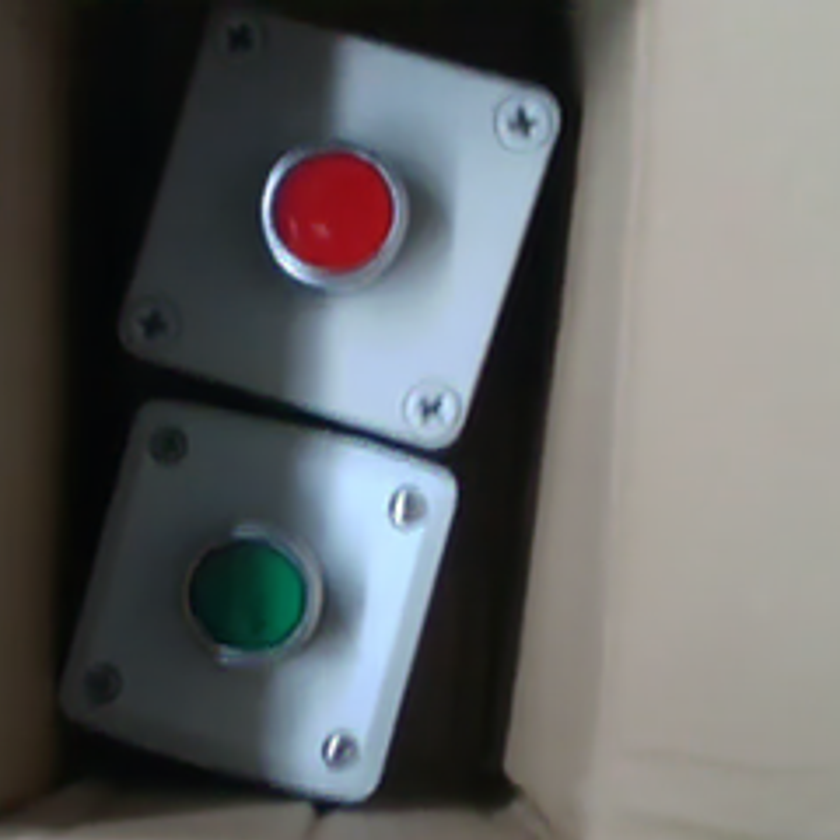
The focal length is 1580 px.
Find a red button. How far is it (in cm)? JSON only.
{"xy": [334, 204], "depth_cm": 30.3}
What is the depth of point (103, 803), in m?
0.299
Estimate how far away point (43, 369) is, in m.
0.305
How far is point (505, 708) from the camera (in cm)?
36.1
